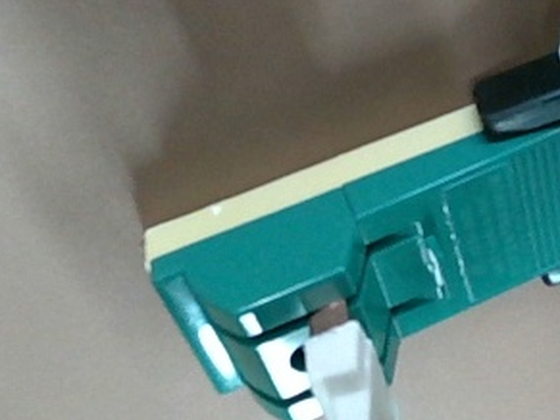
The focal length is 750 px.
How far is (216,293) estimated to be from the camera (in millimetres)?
177

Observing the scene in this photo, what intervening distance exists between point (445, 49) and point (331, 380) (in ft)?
0.314

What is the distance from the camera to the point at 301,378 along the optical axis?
0.597 ft

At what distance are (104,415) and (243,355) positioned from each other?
7.9 centimetres

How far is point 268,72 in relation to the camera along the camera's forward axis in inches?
7.46

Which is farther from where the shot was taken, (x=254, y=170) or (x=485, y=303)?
(x=485, y=303)

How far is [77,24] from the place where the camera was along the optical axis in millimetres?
178

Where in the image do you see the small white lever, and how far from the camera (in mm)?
(351,399), 144 mm

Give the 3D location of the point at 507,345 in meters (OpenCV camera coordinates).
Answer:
(0.080, 0.048, 0.254)

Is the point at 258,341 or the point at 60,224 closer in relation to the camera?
the point at 258,341

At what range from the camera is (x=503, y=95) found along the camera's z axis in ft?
0.603

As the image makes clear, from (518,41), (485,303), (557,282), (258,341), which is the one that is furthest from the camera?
(485,303)

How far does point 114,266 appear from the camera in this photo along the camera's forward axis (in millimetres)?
212

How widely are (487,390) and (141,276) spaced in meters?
0.131

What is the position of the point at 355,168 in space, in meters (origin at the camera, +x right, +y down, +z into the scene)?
(0.020, -0.011, 0.195)

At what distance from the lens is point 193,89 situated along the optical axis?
189 mm

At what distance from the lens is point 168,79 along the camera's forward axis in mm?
187
